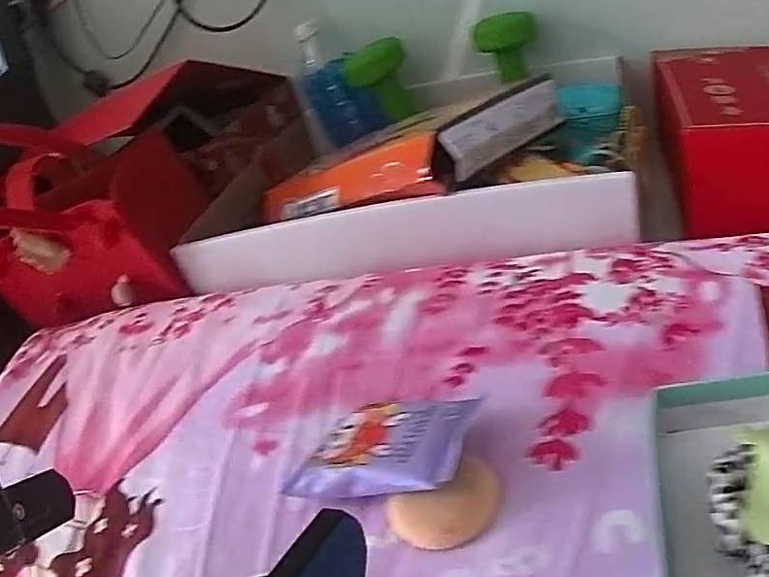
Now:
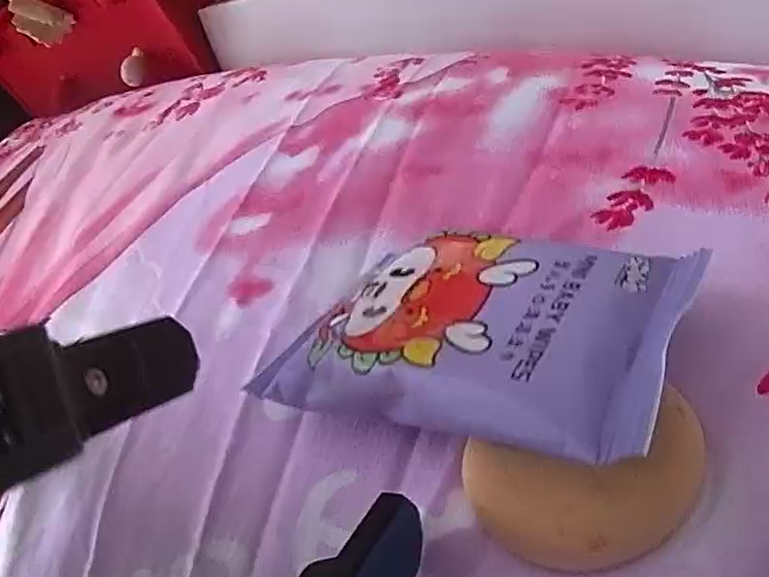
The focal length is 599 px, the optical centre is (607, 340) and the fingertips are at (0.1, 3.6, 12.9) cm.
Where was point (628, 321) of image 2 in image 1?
[446, 432]
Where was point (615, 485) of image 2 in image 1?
[455, 506]
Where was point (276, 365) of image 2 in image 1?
[293, 480]
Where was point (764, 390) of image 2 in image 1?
[529, 455]
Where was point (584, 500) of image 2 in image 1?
[443, 515]
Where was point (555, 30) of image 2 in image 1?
[421, 249]
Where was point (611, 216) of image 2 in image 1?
[453, 379]
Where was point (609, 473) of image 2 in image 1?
[450, 501]
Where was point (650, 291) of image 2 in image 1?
[457, 418]
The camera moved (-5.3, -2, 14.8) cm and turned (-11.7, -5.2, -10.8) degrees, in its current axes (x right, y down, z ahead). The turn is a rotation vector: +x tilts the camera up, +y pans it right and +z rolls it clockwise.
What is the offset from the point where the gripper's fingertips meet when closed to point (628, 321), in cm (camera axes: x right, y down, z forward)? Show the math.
In image 1: (446, 432)
Lens distortion: too large to triangulate
Depth by eye ≈ 11.8 cm
Right of the camera = (x − centre x) × depth / focal length = (628 − 607) × 11.8 / 599 = 0.4 cm
Down from the camera = (y − centre y) × depth / focal length = (321 − 340) × 11.8 / 599 = -0.4 cm
Offset = (right, down, depth) − fingertips = (0.4, -0.4, 11.8) − (0.1, 3.6, 12.9) = (0.3, -4.0, -1.1) cm
Between the fingers? no
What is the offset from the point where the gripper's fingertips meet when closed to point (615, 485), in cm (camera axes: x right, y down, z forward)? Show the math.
In image 1: (455, 506)
Lens distortion: too large to triangulate
Depth by eye ≈ 11.7 cm
Right of the camera = (x − centre x) × depth / focal length = (615 − 607) × 11.7 / 599 = 0.2 cm
Down from the camera = (y − centre y) × depth / focal length = (485 − 340) × 11.7 / 599 = 2.8 cm
Offset = (right, down, depth) − fingertips = (0.2, 2.8, 11.7) − (0.1, 3.6, 12.9) = (0.1, -0.8, -1.2) cm
Between the fingers? maybe
